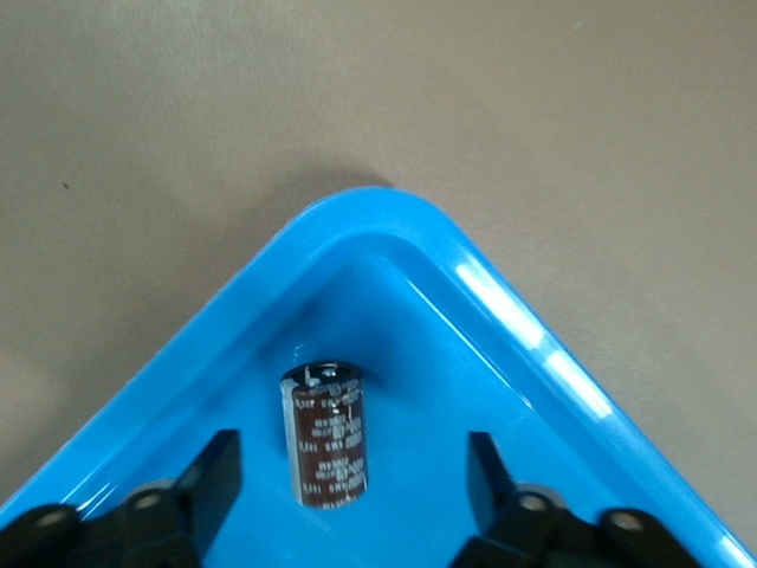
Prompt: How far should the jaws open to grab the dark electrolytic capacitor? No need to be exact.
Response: 3 cm.

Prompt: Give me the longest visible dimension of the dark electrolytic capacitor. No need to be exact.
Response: 5 cm.

